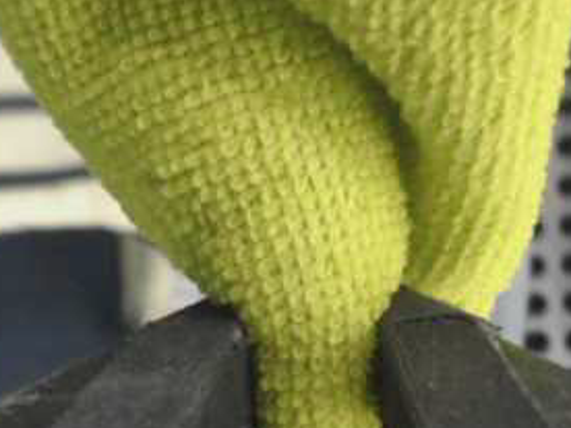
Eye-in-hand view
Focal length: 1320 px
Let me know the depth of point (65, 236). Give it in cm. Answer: 36 cm or so.
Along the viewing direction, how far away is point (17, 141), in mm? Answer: Point (17, 141) sits about 353 mm away.
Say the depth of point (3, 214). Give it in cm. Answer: Around 36 cm.
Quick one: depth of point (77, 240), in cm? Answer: Estimated at 36 cm.
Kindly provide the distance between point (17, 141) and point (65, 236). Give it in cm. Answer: It's about 3 cm.
